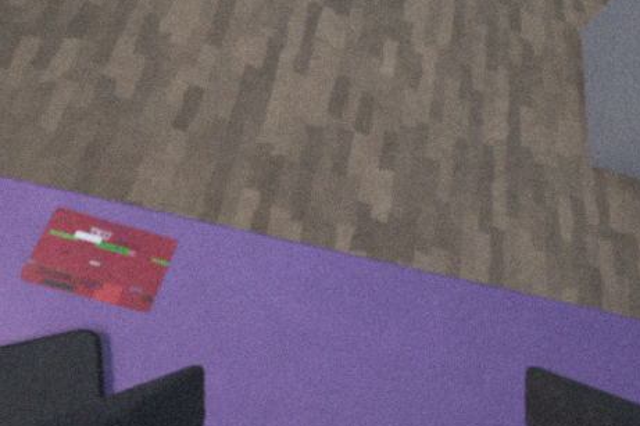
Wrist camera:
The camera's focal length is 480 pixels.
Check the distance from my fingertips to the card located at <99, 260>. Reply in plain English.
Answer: That's about 0.285 metres.
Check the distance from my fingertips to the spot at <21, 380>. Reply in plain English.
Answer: That's about 0.279 metres.
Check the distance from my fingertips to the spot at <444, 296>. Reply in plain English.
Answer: That's about 0.282 metres.
